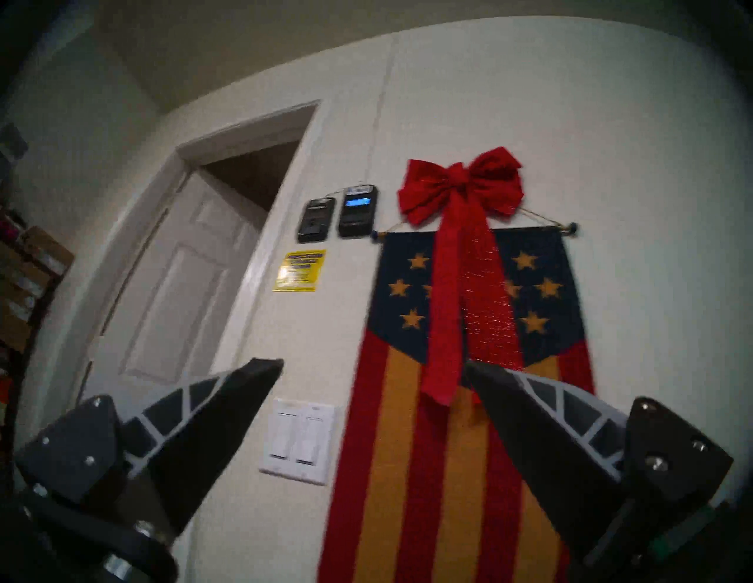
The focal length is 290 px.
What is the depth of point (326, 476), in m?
0.382
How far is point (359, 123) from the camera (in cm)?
83.3
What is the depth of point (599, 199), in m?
0.488
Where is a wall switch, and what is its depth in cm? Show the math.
Position in the image: (299, 432)
Opposite edges: (292, 478), (306, 402)
Apparent size = √((306 − 292)² + (478 − 402)²) = 77 px
True size ≈ 11.2 cm
Depth = focal length × true size ÷ apparent size = 290 × 11.2 ÷ 77 = 42.2 cm
